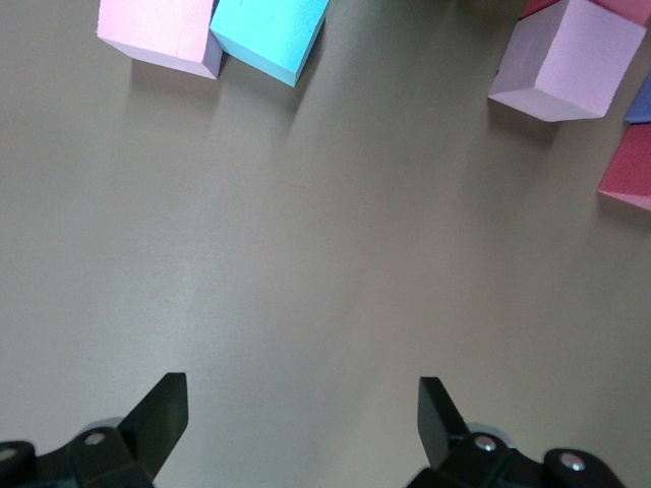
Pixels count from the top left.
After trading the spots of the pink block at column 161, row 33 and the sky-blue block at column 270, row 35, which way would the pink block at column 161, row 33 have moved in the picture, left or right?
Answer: right
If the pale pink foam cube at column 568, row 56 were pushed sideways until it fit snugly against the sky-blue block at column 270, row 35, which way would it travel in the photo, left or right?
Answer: left
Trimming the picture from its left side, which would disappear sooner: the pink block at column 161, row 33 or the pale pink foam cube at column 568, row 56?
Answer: the pink block
